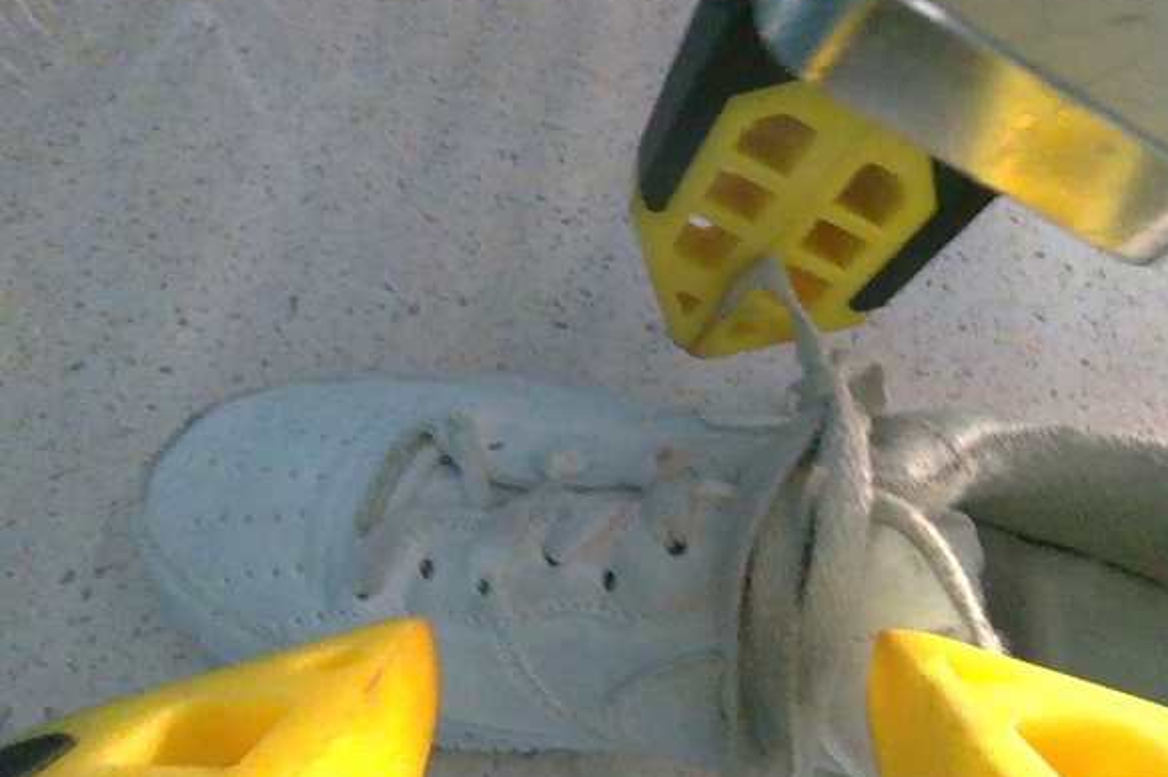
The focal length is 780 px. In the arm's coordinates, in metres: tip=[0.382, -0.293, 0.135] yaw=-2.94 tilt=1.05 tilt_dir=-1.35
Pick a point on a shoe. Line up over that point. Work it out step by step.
Shoe: pixel (638, 577)
Going straight down, the gripper lands at: (662, 743)
Gap right in the image ~ -0.004 m
Gap up in the image ~ 0.022 m
Image right, in the arm's axes = (cos(yaw), sin(yaw)) = (cos(-2.94), sin(-2.94)) = (-0.980, -0.200)
Image up, in the arm's axes = (-sin(yaw), cos(yaw)) = (0.200, -0.980)
Move = gap right * image right + gap up * image up = -0.004 * (-0.980, -0.200) + 0.022 * (0.200, -0.980) = (0.008, -0.021) m
New position = tip + move = (0.382, -0.293) + (0.008, -0.021) = (0.390, -0.314) m
Length of the move = sqrt(0.008**2 + (-0.021)**2) = 0.022 m
Lined up before moving (within 0.02 m)? 0.022 >= 0.02, so no
